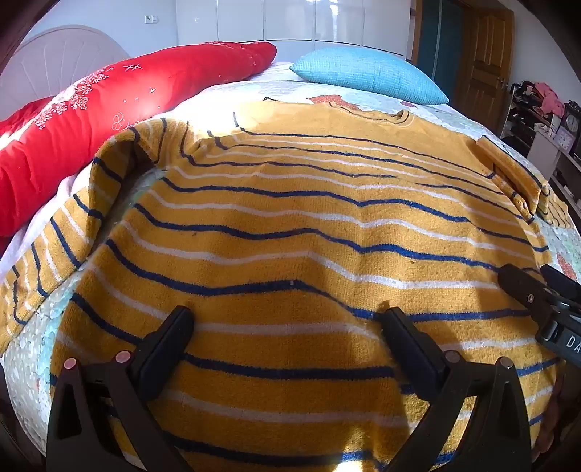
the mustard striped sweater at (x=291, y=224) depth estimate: 13.5 cm
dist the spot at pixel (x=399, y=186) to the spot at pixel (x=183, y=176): 18.4 cm
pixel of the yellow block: not found
